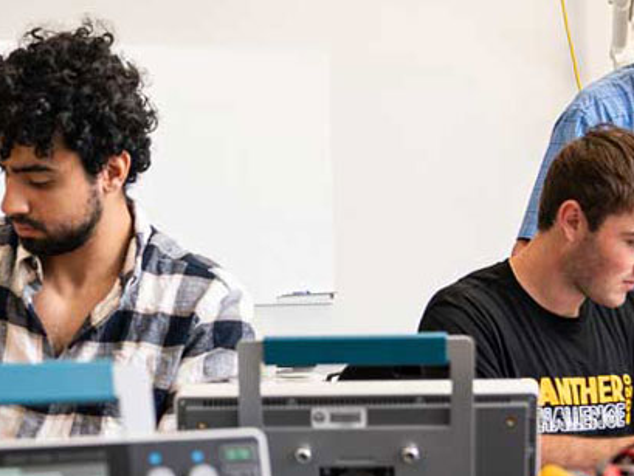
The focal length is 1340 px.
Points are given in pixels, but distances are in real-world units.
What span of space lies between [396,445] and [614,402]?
3.60 ft

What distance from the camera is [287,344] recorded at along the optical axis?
1.30m

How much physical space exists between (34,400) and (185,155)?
3555 millimetres

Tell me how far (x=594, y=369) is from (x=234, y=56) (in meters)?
2.56

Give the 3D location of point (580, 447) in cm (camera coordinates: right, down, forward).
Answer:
(39, 31, 201)

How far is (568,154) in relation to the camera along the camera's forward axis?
94.3 inches

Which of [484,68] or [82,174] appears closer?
[82,174]

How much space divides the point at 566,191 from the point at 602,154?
3.4 inches

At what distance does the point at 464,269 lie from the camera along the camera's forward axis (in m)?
4.99

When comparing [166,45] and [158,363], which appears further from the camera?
[166,45]

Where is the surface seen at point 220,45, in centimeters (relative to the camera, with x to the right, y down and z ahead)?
(-33, -66, 462)

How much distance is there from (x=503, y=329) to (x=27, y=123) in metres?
0.85

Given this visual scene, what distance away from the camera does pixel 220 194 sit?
15.0ft

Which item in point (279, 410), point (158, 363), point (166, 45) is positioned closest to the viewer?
point (279, 410)

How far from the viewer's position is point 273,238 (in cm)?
464

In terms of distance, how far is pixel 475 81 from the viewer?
5076 mm

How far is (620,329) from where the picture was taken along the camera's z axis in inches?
95.4

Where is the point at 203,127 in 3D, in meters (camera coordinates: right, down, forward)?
(-0.38, -0.37, 4.55)

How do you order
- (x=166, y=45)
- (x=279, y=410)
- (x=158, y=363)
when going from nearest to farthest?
(x=279, y=410) → (x=158, y=363) → (x=166, y=45)

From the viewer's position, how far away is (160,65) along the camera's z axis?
14.8 feet

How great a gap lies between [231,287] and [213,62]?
2.72 metres

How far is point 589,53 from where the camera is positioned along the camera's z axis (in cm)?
528

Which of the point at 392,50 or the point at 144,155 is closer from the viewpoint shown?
the point at 144,155
